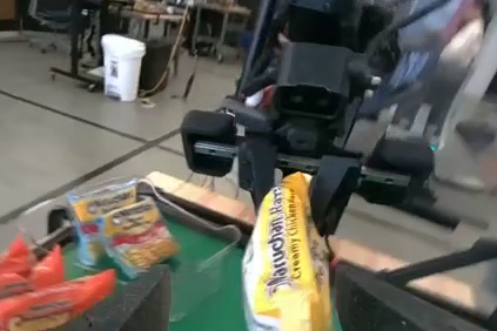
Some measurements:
Viewed from the camera, which direction does the red packet at (37, 311) move if it trades places with the yellow Maruchan noodle packet at (284, 262): left or right?
Answer: right
Rotate this picture by 180°. Which side is the yellow Maruchan noodle packet at (284, 262) on relative to the red packet at (37, 311), right or left?
Answer: left
